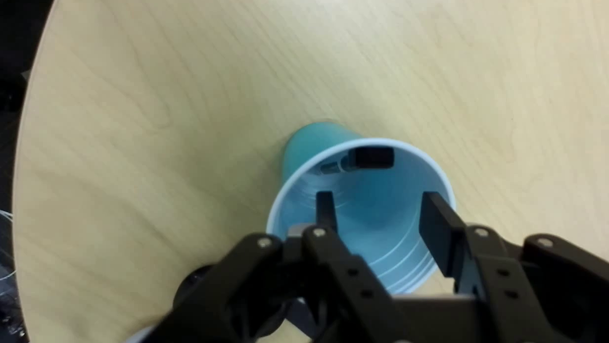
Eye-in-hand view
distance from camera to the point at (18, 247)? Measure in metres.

0.264 m.

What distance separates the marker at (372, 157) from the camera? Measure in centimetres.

17.0 cm.

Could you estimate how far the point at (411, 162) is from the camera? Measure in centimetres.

18.1 cm.

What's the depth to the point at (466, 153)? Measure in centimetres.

30.1 cm.

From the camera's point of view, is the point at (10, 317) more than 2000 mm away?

No.

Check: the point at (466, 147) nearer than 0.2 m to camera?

No.

